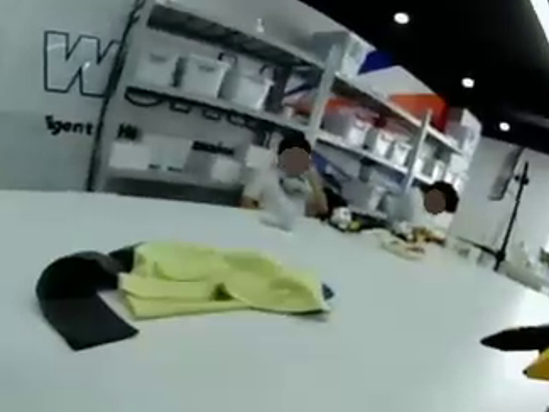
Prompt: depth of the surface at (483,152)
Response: 5.27 meters, roughly.

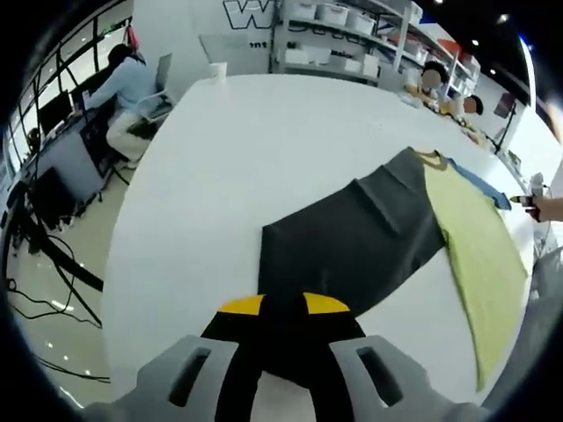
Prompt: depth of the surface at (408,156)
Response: 0.28 meters, roughly.

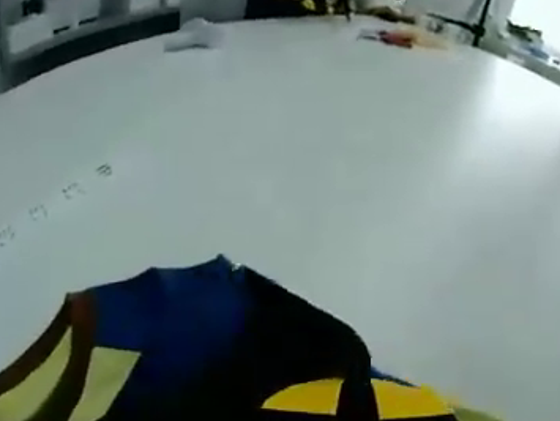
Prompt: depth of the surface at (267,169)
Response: 0.31 meters, roughly.

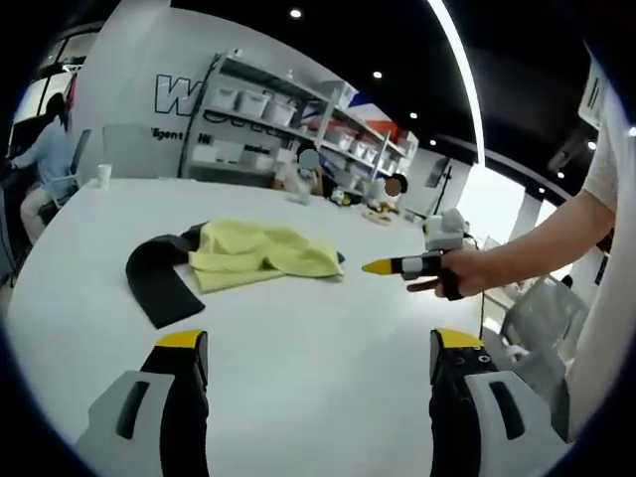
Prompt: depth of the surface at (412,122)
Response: 4.25 meters, roughly.

